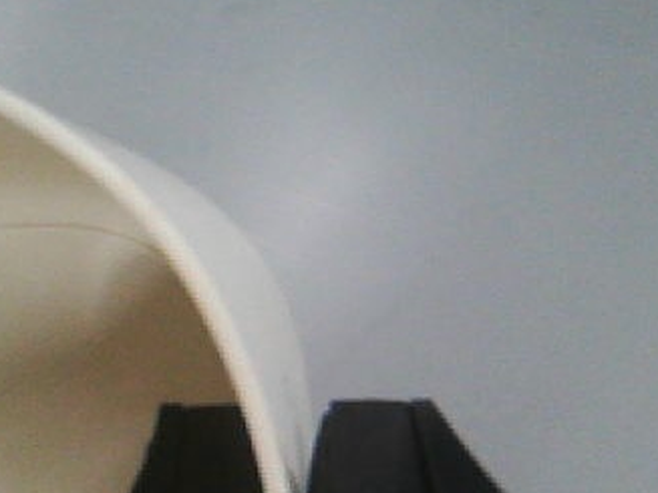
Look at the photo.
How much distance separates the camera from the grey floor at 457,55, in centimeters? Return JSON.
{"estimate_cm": 164.6}
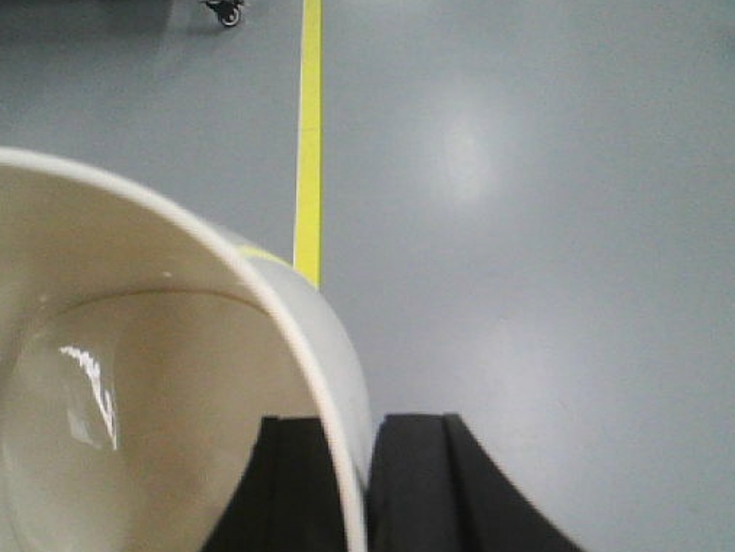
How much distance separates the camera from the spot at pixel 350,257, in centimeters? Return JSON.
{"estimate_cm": 150.4}
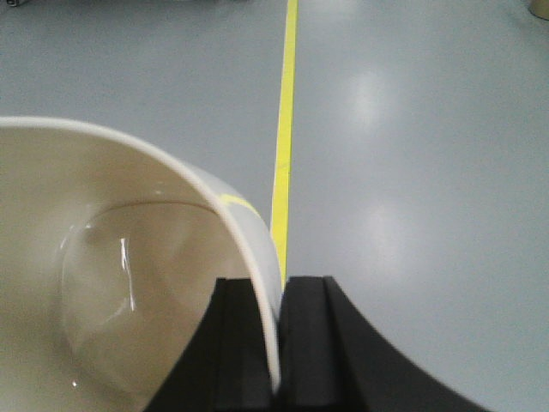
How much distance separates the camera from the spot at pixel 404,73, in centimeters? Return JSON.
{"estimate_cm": 190.6}
